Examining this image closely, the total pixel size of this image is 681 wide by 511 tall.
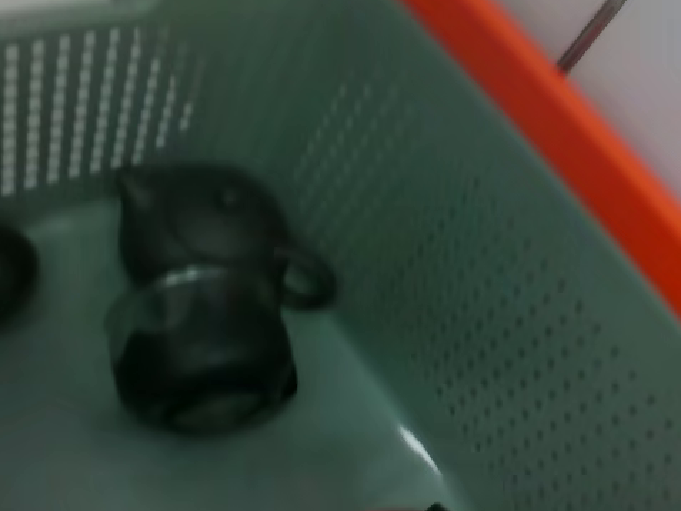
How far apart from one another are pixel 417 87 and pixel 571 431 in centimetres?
14.9

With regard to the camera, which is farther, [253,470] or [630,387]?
[253,470]

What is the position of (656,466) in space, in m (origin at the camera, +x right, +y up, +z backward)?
(0.115, -0.077, -0.317)

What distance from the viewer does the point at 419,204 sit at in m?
0.36

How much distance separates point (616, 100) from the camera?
31.0cm

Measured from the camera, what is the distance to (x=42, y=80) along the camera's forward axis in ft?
1.12

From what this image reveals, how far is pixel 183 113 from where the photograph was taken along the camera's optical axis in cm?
39.6

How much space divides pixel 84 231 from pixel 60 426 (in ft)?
0.32

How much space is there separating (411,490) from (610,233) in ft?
0.56

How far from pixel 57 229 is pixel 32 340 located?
59 millimetres

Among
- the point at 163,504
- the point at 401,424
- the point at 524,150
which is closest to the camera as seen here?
the point at 524,150

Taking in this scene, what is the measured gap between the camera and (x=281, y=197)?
43.2 centimetres

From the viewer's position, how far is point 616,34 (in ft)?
1.00

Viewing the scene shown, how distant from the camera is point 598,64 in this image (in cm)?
31.2

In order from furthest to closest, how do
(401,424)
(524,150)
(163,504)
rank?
(401,424)
(163,504)
(524,150)

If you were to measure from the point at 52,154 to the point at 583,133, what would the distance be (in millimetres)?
222

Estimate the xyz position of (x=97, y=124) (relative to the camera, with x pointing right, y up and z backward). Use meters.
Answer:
(-0.105, 0.057, -0.376)

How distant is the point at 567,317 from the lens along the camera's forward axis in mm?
325

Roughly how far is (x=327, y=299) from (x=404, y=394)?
0.06m

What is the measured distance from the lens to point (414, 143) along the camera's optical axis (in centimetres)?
35.3

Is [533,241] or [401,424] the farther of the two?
[401,424]

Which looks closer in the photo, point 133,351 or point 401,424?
point 133,351

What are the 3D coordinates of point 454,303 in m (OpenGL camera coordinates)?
(0.049, -0.020, -0.369)
